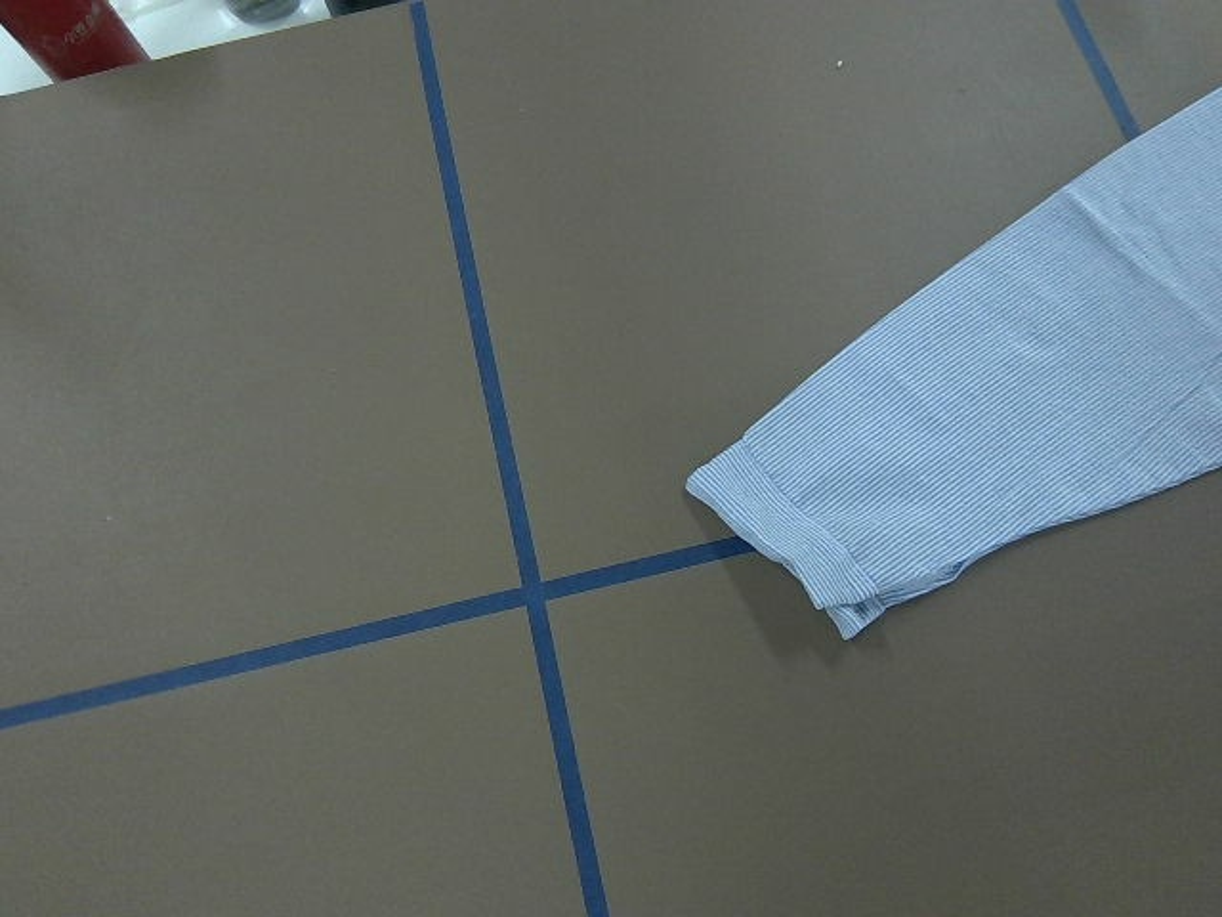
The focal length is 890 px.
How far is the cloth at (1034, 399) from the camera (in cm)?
47.5
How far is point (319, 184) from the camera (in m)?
0.538
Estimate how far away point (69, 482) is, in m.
0.488
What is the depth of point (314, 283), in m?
0.518
